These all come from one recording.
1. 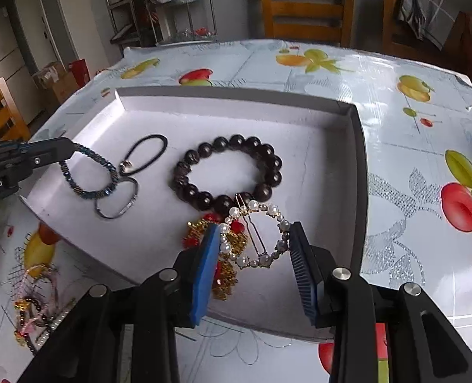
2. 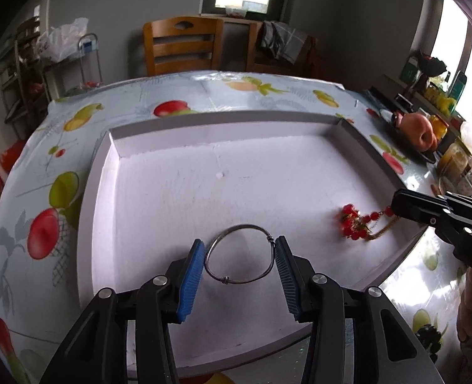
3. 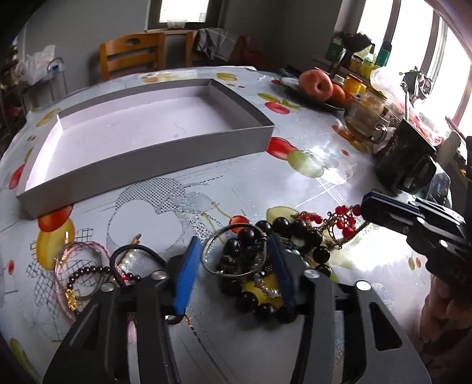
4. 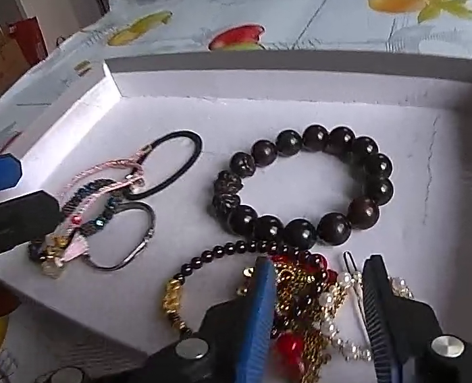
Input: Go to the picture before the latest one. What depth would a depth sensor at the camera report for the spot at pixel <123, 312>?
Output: around 5.5 centimetres
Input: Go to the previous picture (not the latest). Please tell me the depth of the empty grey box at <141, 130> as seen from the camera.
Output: around 20.5 centimetres
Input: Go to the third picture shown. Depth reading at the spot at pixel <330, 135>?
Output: around 29.8 centimetres
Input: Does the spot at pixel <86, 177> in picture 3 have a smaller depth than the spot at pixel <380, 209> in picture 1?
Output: yep
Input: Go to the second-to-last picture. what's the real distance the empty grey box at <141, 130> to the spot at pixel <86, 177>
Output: around 11.7 centimetres
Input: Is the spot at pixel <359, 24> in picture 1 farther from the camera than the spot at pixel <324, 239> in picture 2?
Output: yep
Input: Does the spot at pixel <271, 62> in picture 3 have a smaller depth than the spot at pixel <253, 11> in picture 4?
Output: nope
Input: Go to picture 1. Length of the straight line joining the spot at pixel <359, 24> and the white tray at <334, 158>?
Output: around 100.9 centimetres
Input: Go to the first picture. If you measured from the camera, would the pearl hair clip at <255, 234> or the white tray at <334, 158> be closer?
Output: the pearl hair clip
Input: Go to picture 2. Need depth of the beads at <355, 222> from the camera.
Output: around 14.2 centimetres
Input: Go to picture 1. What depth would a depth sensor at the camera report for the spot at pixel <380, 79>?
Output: around 27.2 centimetres
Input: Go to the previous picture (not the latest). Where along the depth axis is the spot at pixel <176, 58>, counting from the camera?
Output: around 89.1 centimetres
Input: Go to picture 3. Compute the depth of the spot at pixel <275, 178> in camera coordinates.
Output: around 18.9 centimetres
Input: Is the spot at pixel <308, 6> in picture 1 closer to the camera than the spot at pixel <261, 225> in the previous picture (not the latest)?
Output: nope
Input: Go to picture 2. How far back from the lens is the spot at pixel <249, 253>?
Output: around 13.1 centimetres
